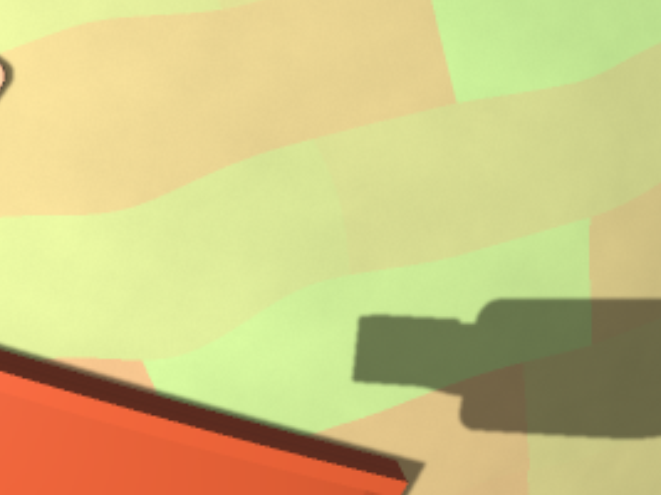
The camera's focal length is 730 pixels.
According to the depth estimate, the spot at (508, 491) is 27 cm from the camera.
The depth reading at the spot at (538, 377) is 26 cm.
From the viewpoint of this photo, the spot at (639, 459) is 28 cm away.
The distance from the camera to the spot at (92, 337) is 21 cm.
